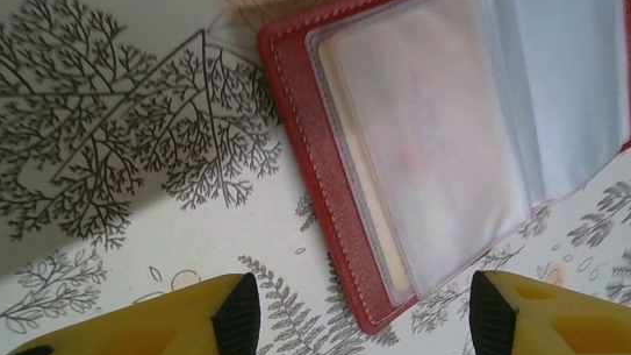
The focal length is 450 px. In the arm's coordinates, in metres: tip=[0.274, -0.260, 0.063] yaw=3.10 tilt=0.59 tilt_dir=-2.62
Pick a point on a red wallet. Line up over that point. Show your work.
Red wallet: at (434, 126)
Going straight down, the gripper lands at: (284, 222)
Error right in the picture ≈ 0.047 m
Error up in the picture ≈ 0.026 m
Picture right, in the arm's axes = (cos(yaw), sin(yaw)) = (cos(3.10), sin(3.10)) = (-0.999, 0.042)
Picture up, in the arm's axes = (-sin(yaw), cos(yaw)) = (-0.042, -0.999)
Move = error right · picture right + error up · picture up = 0.047 · (-0.999, 0.042) + 0.026 · (-0.042, -0.999) = (-0.048, -0.024) m
New position = tip + move = (0.274, -0.260) + (-0.048, -0.024) = (0.226, -0.284) m
Length of the move = √((-0.048)² + (-0.024)²) = 0.054 m
Lined up to begin with (within 0.02 m)? 0.054 ≥ 0.02, so no
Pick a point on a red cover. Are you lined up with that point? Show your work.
Red cover: at (280, 41)
Going straight down, the gripper lands at: (284, 222)
Error right in the picture ≈ -0.003 m
Error up in the picture ≈ 0.052 m
Picture right, in the arm's axes = (cos(yaw), sin(yaw)) = (cos(3.10), sin(3.10)) = (-0.999, 0.042)
Picture up, in the arm's axes = (-sin(yaw), cos(yaw)) = (-0.042, -0.999)
Move = error right · picture right + error up · picture up = -0.003 · (-0.999, 0.042) + 0.052 · (-0.042, -0.999) = (0.001, -0.052) m
New position = tip + move = (0.274, -0.260) + (0.001, -0.052) = (0.275, -0.312) m
Length of the move = √(0.001² + (-0.052)²) = 0.052 m
Lined up (within 0.02 m)? 0.052 ≥ 0.02, so no
